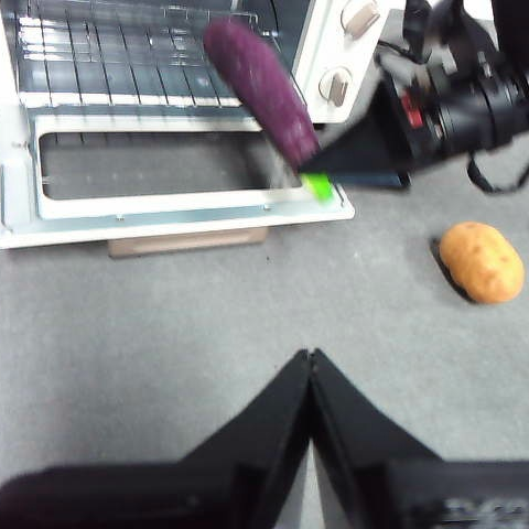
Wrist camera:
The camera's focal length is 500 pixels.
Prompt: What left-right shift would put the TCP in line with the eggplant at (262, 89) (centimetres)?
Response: Left 3.5 centimetres.

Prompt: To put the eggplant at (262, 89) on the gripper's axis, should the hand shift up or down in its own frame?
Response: Up.

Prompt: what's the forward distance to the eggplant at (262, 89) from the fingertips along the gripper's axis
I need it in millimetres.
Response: 283 millimetres.

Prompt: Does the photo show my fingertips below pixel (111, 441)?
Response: No.

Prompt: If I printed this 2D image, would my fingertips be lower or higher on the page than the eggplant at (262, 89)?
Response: Lower.

